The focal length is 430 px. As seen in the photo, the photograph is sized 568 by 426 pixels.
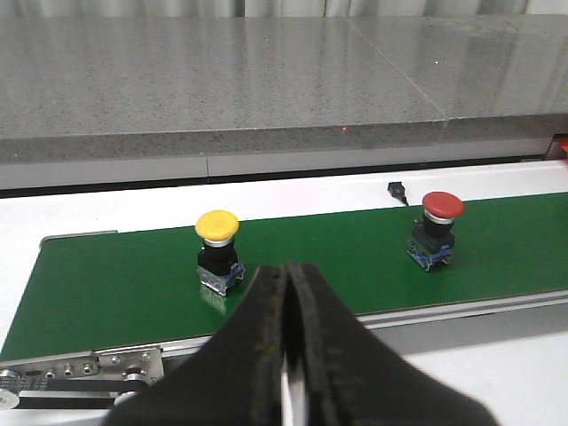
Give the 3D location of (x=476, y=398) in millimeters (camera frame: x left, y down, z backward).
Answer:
(-177, 190, -407)

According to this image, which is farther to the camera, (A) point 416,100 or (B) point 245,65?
(B) point 245,65

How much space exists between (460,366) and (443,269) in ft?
0.311

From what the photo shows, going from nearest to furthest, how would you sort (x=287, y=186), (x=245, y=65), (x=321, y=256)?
1. (x=321, y=256)
2. (x=287, y=186)
3. (x=245, y=65)

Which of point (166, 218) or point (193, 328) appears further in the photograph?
point (166, 218)

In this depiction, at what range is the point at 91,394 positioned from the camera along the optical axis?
35.1 centimetres

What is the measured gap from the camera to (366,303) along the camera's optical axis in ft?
1.325

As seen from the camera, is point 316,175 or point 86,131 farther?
point 316,175

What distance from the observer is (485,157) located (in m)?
0.744

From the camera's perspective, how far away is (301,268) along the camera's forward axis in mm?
114

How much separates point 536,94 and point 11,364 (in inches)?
32.63

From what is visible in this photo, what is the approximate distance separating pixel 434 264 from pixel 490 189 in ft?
1.016

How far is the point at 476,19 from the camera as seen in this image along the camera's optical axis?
1179 mm

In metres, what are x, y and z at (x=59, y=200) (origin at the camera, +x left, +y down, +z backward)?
(0.325, 0.010, -0.632)

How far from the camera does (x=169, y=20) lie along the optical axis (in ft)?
3.538

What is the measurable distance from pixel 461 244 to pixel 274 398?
451mm

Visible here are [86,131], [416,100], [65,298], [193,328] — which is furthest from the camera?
[416,100]

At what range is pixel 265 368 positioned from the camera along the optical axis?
0.226 ft

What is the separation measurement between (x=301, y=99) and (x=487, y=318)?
419 millimetres

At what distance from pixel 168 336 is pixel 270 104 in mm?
424

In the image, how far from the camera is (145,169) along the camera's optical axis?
0.652 m

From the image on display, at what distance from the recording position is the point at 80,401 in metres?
0.353

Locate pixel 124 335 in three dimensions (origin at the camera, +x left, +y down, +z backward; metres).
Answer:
(0.136, 0.120, -0.371)
